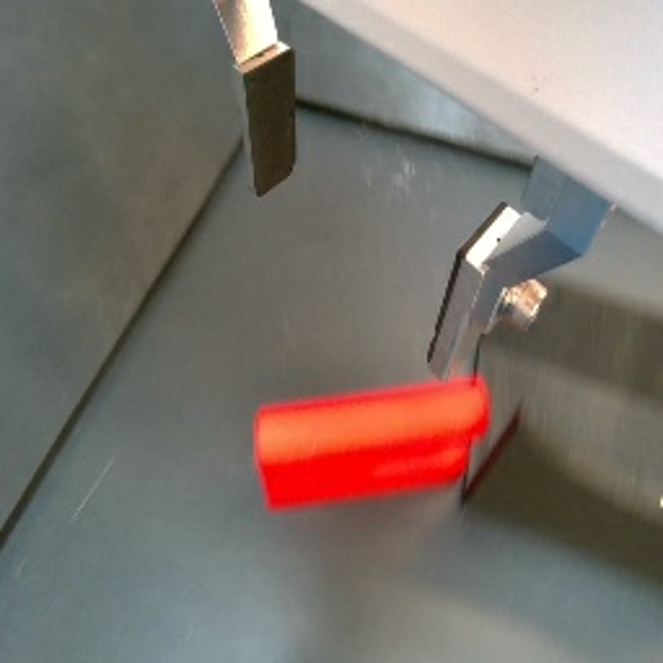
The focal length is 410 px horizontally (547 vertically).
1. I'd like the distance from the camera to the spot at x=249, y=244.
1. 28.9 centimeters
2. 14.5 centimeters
1
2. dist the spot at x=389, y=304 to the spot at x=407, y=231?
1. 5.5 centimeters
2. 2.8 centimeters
1
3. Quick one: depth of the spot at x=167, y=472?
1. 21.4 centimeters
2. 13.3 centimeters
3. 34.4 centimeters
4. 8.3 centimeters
1
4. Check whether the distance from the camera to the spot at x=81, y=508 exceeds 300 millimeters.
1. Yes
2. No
2
